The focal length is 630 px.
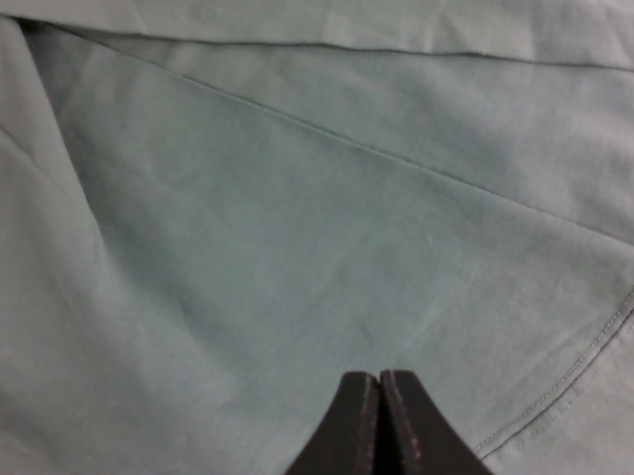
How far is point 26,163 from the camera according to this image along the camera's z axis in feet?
0.875

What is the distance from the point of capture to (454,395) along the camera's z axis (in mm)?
222

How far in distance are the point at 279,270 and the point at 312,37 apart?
0.101 m

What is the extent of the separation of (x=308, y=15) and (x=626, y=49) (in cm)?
13.1

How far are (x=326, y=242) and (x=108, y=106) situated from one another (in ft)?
0.380

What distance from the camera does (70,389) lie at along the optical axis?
241 millimetres

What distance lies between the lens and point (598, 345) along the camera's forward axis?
0.722 ft

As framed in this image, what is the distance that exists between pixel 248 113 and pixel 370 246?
7.7cm

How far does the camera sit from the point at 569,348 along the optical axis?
8.71 inches

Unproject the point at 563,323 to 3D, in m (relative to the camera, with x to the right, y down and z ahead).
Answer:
(0.089, 0.031, 0.224)

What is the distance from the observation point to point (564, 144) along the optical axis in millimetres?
243

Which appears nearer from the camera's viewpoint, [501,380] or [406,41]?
[501,380]

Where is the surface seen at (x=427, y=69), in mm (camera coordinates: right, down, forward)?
(45, -69, 260)

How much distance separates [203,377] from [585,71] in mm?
191

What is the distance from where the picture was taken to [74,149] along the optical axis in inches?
11.06

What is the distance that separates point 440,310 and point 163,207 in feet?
0.388

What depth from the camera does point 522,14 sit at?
0.261 meters

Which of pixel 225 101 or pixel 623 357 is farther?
pixel 225 101

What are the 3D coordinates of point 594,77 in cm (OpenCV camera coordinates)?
(11.1, -6.4, 24.9)

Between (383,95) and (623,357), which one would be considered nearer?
(623,357)

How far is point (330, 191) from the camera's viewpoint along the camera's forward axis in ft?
0.828
